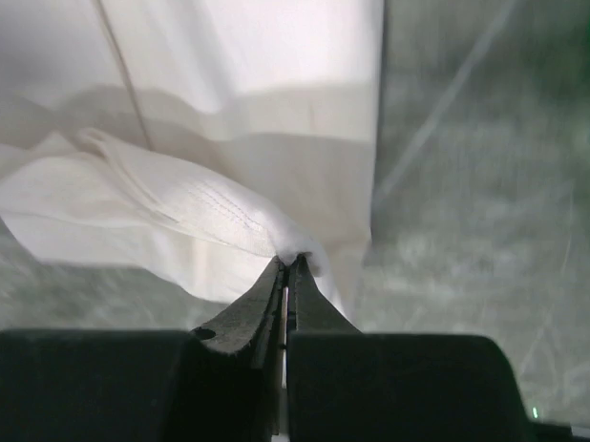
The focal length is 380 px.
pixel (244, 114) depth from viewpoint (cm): 19
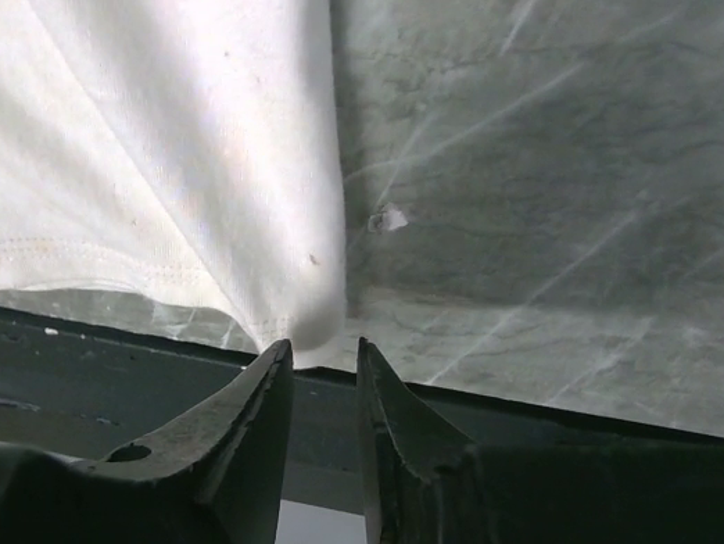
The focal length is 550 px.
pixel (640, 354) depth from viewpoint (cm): 16
